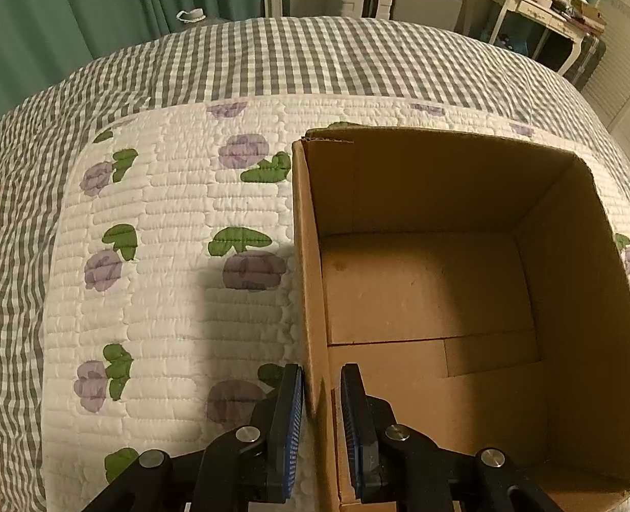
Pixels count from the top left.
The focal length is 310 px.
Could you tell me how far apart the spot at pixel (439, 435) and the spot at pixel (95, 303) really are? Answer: about 10.4 inches
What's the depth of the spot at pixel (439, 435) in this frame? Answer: about 6.3 inches
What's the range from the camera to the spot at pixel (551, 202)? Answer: about 6.6 inches
